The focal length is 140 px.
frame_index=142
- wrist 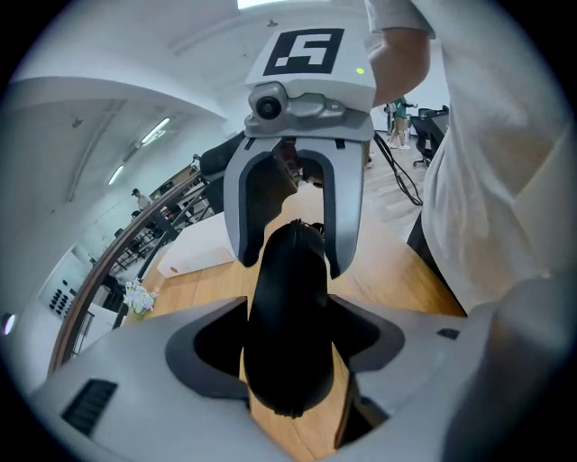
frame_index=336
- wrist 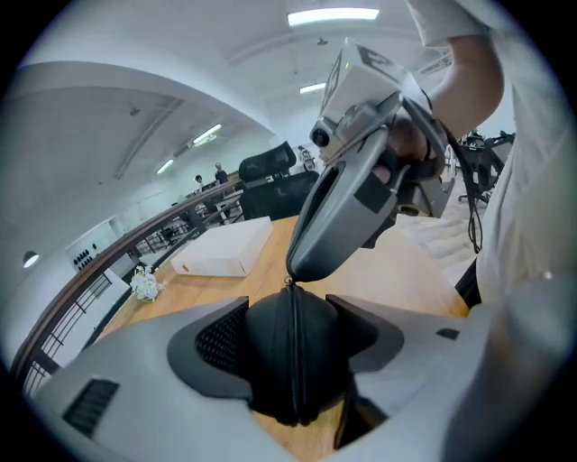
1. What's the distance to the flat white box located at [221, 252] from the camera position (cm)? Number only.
32.9
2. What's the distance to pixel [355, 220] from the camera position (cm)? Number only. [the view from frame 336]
6.6
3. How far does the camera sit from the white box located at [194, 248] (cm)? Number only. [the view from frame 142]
36.7
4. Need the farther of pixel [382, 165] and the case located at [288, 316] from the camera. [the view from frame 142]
pixel [382, 165]
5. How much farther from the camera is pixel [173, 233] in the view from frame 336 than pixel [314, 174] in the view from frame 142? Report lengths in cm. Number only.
307.9
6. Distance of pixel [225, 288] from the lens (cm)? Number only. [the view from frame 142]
29.9
